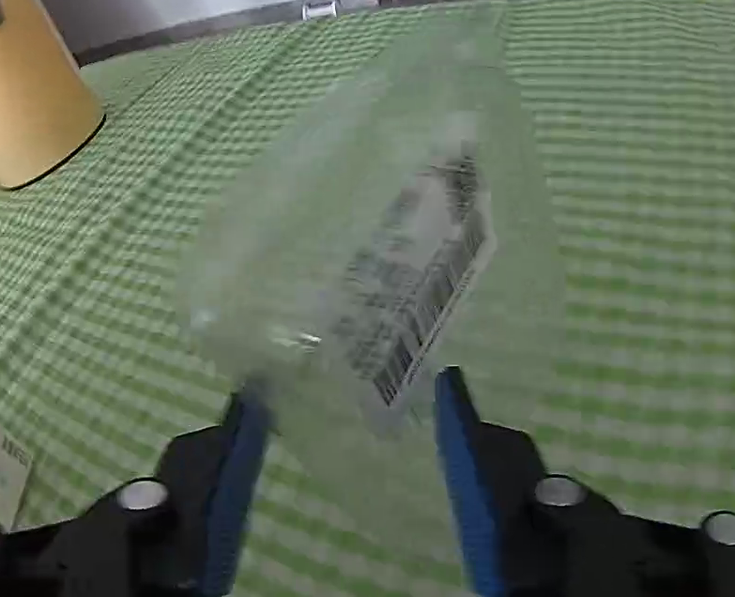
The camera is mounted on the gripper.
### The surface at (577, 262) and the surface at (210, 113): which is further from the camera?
Of the surface at (577, 262) and the surface at (210, 113), the one with the larger depth is the surface at (210, 113).

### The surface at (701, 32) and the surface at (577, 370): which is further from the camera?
Of the surface at (701, 32) and the surface at (577, 370), the one with the larger depth is the surface at (701, 32).

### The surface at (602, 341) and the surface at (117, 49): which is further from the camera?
Of the surface at (602, 341) and the surface at (117, 49), the one with the larger depth is the surface at (117, 49).

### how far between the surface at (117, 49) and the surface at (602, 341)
The Euclidean distance from the surface at (117, 49) to the surface at (602, 341) measures 418.4 cm.

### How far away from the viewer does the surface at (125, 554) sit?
The distance from the camera to the surface at (125, 554) is 6.8 cm.

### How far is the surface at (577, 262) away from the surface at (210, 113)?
Measured in 3D, the distance from the surface at (577, 262) to the surface at (210, 113) is 33.3 cm.

